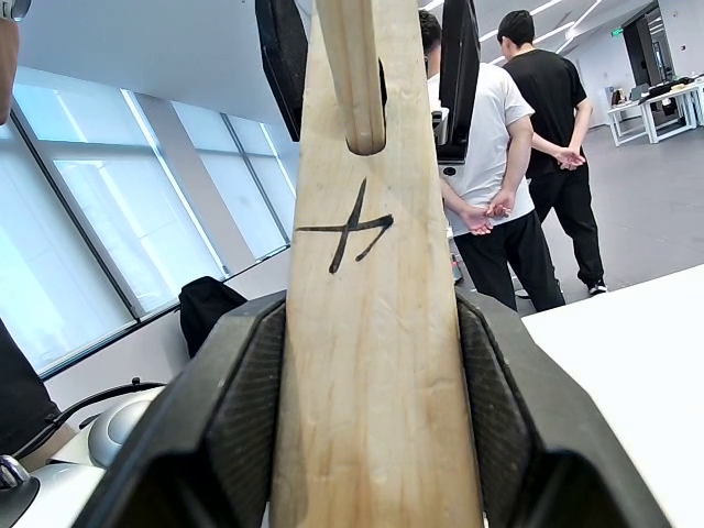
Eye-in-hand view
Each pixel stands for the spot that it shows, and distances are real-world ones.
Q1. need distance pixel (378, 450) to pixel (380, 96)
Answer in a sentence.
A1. Taking depth into account, pixel (378, 450) and pixel (380, 96) are 89 millimetres apart.

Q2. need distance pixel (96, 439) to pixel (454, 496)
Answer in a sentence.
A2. Taking depth into account, pixel (96, 439) and pixel (454, 496) are 282 millimetres apart.

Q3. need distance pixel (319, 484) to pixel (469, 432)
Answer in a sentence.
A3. Taking depth into account, pixel (319, 484) and pixel (469, 432) are 34 millimetres apart.

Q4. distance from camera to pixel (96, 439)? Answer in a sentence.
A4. The distance between the lens and pixel (96, 439) is 240 millimetres.

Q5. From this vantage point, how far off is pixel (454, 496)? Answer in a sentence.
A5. From the viewpoint of this photo, pixel (454, 496) is 69 millimetres away.

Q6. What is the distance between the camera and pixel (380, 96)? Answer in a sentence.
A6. Pixel (380, 96) has a depth from the camera of 91 millimetres.

